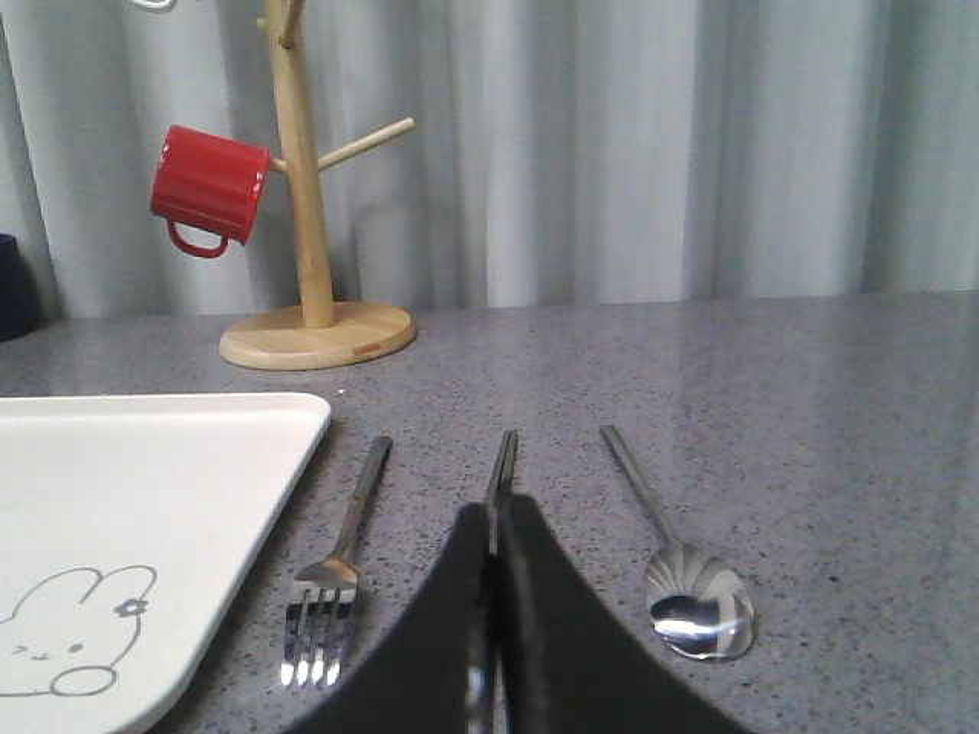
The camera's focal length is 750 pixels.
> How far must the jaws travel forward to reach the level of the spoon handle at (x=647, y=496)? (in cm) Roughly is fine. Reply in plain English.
Along the tool axis, the spoon handle at (x=647, y=496) sits beyond the tool tip by 20 centimetres.
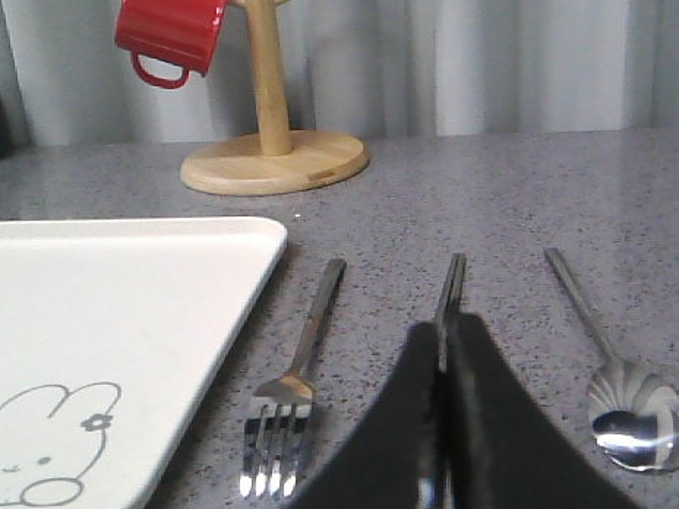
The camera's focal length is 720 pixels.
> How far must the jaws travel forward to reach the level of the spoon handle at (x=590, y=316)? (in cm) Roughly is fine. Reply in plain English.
Along the tool axis, the spoon handle at (x=590, y=316) sits beyond the tool tip by 20 centimetres.
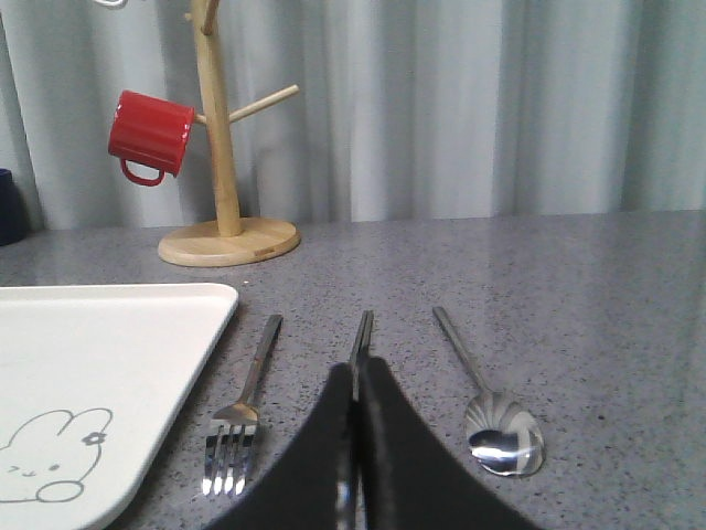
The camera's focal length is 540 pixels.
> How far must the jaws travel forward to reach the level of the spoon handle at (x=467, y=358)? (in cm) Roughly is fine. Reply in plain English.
Along the tool axis, the spoon handle at (x=467, y=358) sits beyond the tool tip by 20 centimetres.
